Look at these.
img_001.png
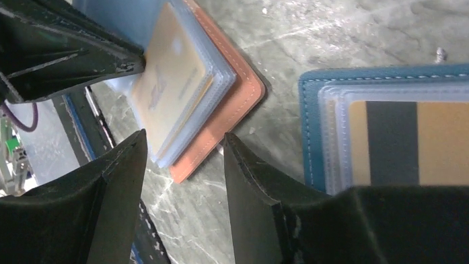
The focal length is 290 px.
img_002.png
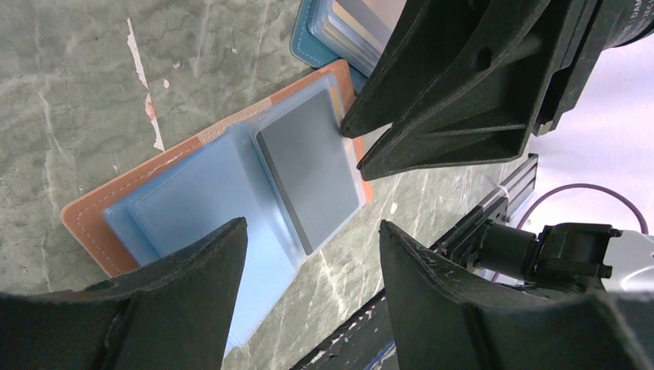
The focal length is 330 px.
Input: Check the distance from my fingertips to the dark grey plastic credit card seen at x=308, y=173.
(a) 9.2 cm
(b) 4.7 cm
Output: b
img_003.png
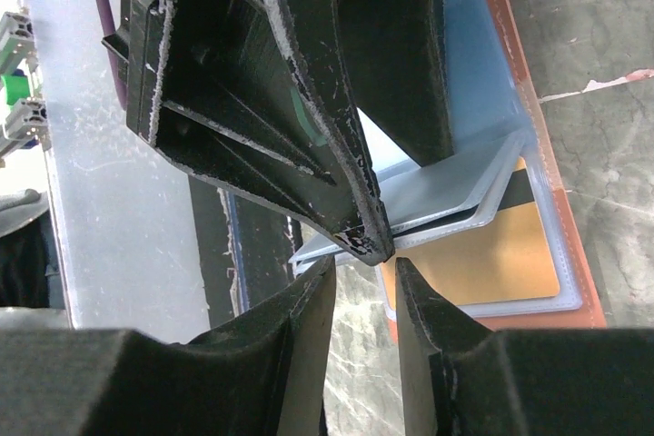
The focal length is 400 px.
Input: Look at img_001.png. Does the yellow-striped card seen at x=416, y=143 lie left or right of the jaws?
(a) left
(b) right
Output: b
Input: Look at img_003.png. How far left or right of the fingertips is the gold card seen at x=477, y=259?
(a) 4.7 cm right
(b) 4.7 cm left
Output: a
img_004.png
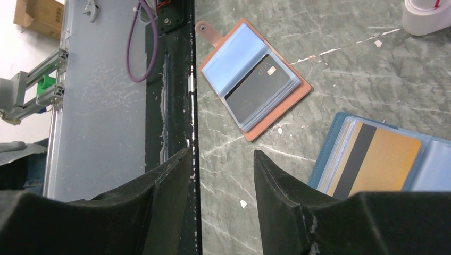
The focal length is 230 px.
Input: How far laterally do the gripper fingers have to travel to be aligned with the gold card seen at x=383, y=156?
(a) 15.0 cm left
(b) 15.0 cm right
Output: b
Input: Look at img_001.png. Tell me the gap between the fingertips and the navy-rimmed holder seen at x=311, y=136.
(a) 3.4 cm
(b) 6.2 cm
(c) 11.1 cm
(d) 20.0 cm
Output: b
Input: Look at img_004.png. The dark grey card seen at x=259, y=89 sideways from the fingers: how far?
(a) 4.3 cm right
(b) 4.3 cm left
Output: a
